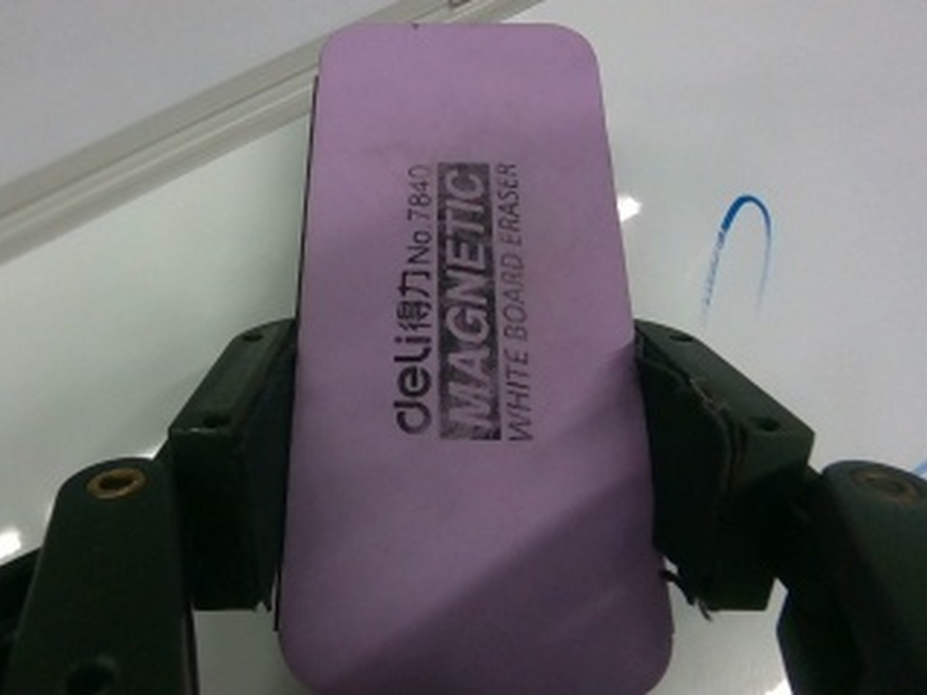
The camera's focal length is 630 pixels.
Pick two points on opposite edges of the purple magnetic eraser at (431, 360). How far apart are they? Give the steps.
Actual size ≈ 4.5 cm
Edges: (299, 360), (632, 360)
Size in pixels = 632 - 299 = 333 px
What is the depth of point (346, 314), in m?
0.087
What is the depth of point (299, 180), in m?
0.140
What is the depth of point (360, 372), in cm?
8.4
